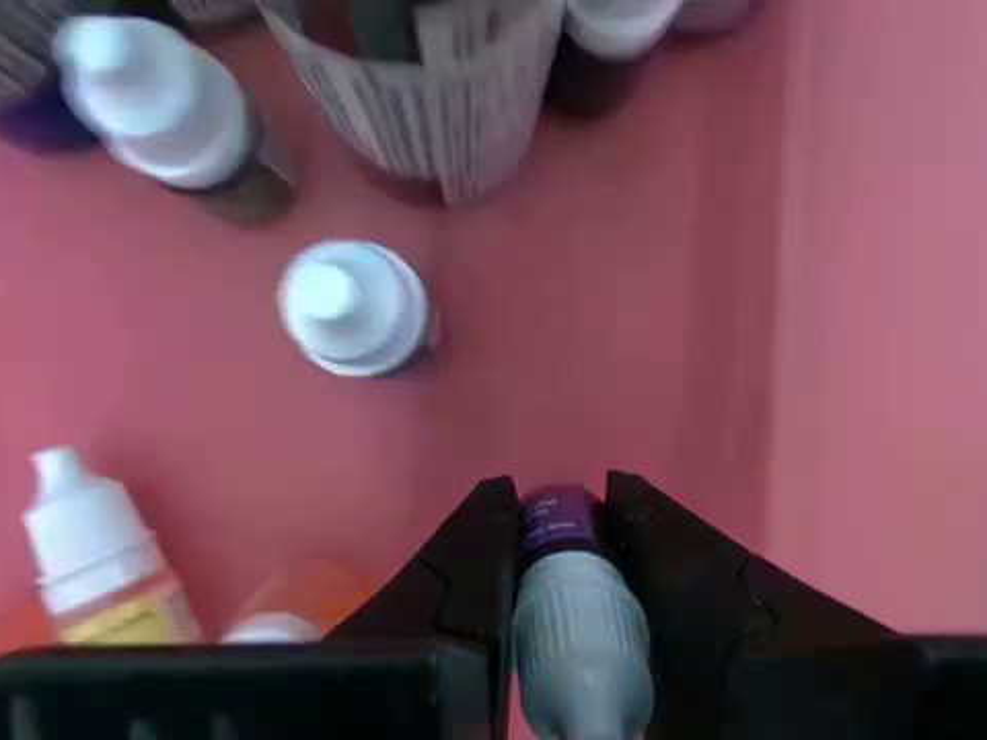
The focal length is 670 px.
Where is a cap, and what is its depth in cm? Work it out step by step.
Location: (89, 537)
Edges: (49, 449), (108, 592)
Size in the image = √((108 − 49)² + (592 − 449)²) = 155 px
True size ≈ 2.8 cm
Depth = focal length × true size / size in the image = 670 × 2.8 / 155 = 12.1 cm
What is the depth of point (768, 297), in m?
0.133
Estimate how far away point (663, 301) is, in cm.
13.2
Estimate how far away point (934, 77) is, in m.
0.133
